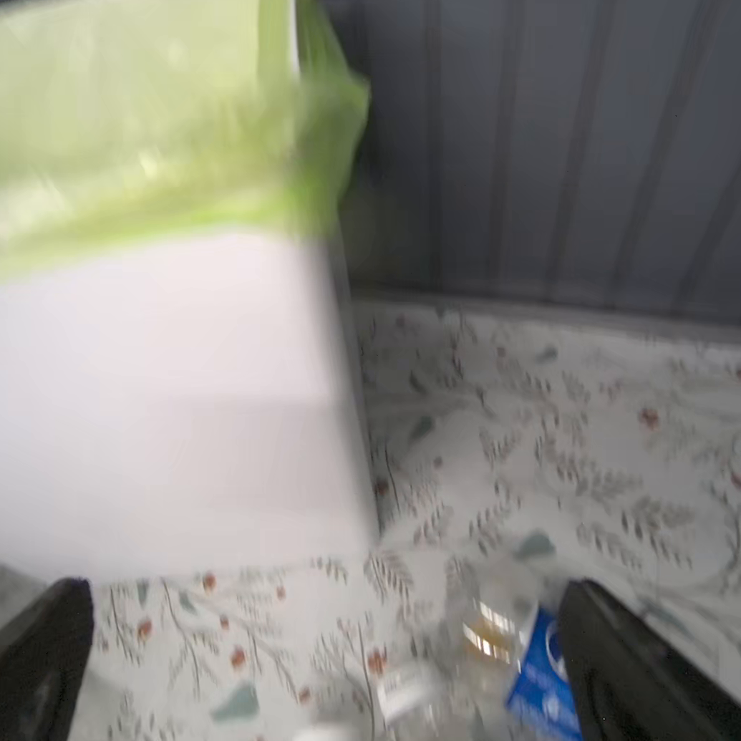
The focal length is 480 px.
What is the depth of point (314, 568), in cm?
36.3
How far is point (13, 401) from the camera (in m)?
0.195
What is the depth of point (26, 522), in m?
0.286
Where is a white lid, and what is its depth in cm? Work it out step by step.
Position in the image: (411, 686)
Edge pixels: (379, 702), (439, 672)
Apparent span = √((439 - 379)² + (702 - 672)²) = 67 px
Actual span ≈ 3.7 cm
Distance from the camera = focal length × actual span / apparent span = 480 × 3.7 / 67 = 26.5 cm
